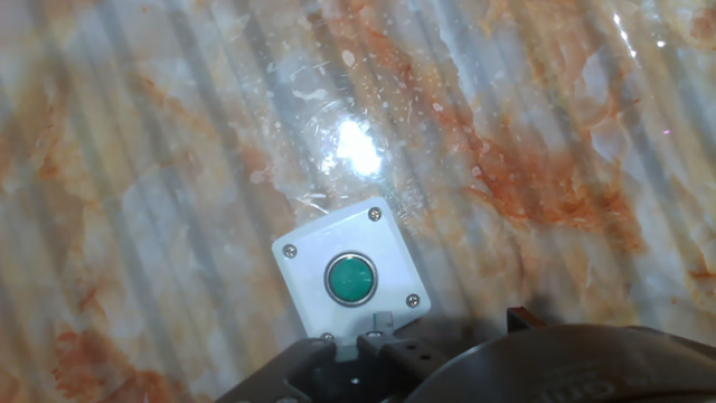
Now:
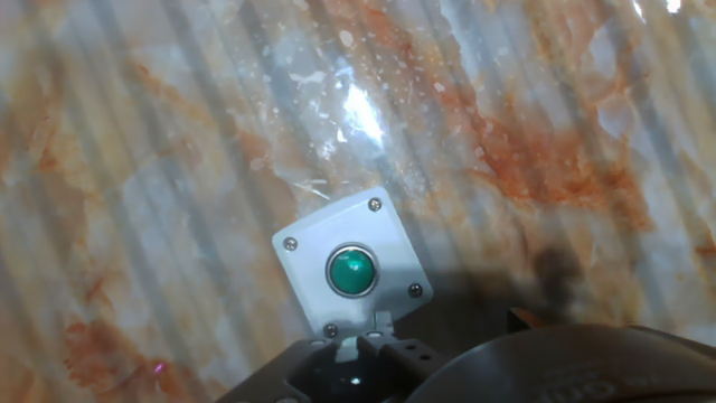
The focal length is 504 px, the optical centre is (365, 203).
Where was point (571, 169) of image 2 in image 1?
[565, 190]
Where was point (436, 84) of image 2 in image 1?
[435, 104]
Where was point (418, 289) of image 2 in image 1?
[416, 300]
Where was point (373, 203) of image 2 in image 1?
[373, 212]
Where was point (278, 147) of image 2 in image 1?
[278, 160]
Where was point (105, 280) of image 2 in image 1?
[99, 289]
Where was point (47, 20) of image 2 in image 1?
[57, 32]
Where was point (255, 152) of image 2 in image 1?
[256, 165]
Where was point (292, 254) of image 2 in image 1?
[291, 261]
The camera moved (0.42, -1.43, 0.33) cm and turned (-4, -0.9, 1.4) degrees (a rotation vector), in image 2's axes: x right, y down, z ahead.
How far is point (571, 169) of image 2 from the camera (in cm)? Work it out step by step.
Same point in image 1: (565, 190)
Lens distortion: small
With the camera's turn undone = (565, 190) rotated by (4, 0.9, -1.4) degrees = (574, 149)
Shift in y = 149 - 169 = -20 px
Pixels from centre = 149 - 203 = -54 px
Depth = (focal length * move down - pixels from centre * move ahead) / shift = (504 * (-1.43) - (-54) * 0.33) / (-20) = (-720.72 - (-17.82)) / (-20) = -702.9 / (-20) = 35.1 cm
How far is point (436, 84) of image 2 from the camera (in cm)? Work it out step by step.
Same point in image 1: (435, 104)
Lens distortion: small
With the camera's turn undone = (435, 104) rotated by (4, 0.9, -1.4) degrees = (441, 65)
Shift in y = 65 - 84 = -19 px
Pixels from centre = 65 - 203 = -138 px
Depth = (focal length * move down - pixels from centre * move ahead) / shift = (504 * (-1.43) - (-138) * 0.33) / (-19) = (-720.72 - (-45.54)) / (-19) = -675.18 / (-19) = 35.5 cm
